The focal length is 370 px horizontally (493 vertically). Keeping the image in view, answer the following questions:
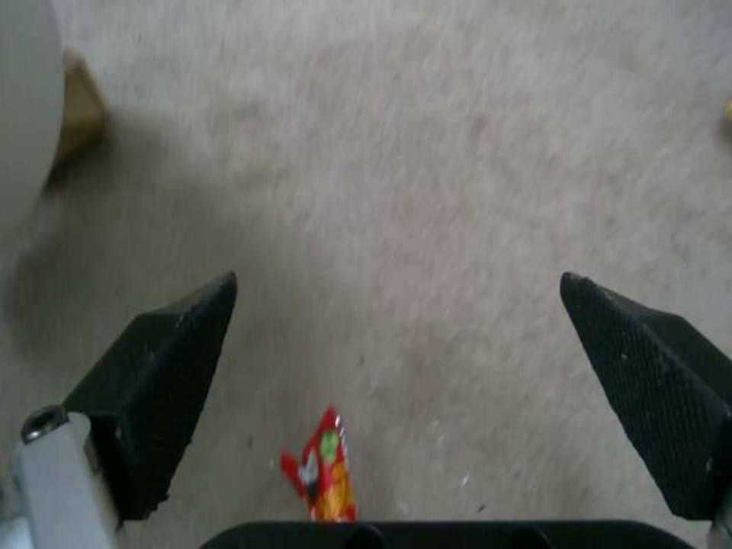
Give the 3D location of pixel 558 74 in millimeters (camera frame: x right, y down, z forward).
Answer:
(189, -145, 357)

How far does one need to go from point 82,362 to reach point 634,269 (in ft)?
1.305

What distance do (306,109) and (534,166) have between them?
20.8cm

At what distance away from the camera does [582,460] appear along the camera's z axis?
220mm

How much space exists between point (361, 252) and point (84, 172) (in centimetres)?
25.2

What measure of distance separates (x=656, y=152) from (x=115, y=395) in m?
0.398

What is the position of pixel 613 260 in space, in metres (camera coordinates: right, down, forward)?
(0.186, -0.007, 0.274)

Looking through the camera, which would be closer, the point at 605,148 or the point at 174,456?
the point at 174,456

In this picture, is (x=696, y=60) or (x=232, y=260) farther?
(x=696, y=60)

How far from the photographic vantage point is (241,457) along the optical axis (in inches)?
8.92

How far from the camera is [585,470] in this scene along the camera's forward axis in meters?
0.218

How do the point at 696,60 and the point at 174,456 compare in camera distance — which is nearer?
the point at 174,456

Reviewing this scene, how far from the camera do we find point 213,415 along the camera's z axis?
0.240 meters

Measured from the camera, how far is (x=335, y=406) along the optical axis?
9.35 inches

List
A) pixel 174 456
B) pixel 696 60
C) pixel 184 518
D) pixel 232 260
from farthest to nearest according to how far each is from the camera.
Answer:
pixel 696 60
pixel 232 260
pixel 184 518
pixel 174 456

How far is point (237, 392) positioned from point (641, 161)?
352mm

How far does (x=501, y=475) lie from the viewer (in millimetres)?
218

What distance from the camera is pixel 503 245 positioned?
0.924 feet

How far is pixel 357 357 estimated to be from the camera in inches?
9.85

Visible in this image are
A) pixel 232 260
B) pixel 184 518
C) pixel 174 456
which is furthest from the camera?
pixel 232 260

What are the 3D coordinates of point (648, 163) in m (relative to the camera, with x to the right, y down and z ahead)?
(0.241, -0.070, 0.310)

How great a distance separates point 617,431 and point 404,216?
179mm

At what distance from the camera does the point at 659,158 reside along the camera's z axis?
0.312 meters
